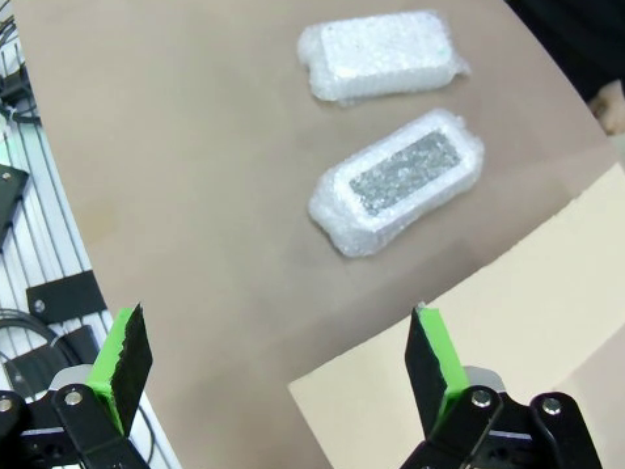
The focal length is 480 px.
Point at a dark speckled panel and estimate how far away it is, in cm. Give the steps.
Location: (401, 178)
Edge pixels: (394, 154), (416, 190)
Size in pixels = √((416 − 394)² + (190 − 154)²) = 42 px
Physical size ≈ 3.9 cm
Distance from the camera = focal length × physical size / size in pixels = 480 × 3.9 / 42 = 44.6 cm
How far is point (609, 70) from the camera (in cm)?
50.6
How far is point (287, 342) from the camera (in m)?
0.435
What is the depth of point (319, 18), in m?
0.549
